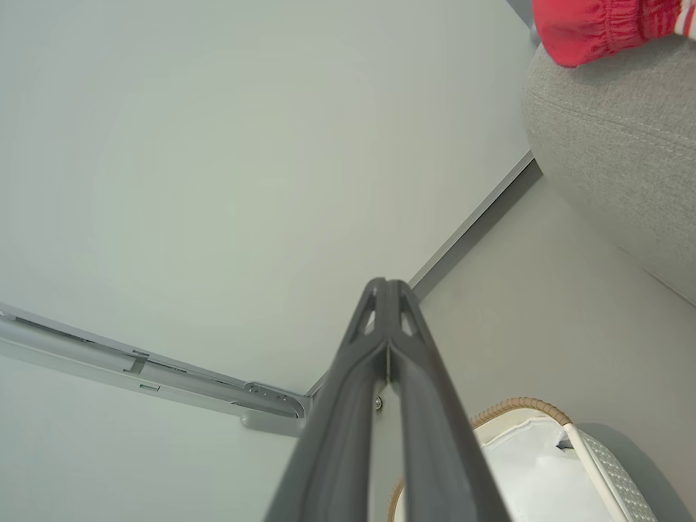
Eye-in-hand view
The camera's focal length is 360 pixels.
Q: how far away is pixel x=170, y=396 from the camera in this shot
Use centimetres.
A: It's roughly 76.0 centimetres from the lens.
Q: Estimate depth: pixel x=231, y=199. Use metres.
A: I'd estimate 0.662 metres.
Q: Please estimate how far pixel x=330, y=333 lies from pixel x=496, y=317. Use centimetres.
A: About 39.9 centimetres apart.
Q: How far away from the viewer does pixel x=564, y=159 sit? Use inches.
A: The depth is 11.8 inches.
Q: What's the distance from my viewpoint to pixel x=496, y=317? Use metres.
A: Somewhere near 0.646 metres.
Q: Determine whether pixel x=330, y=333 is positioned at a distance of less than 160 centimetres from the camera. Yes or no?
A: yes
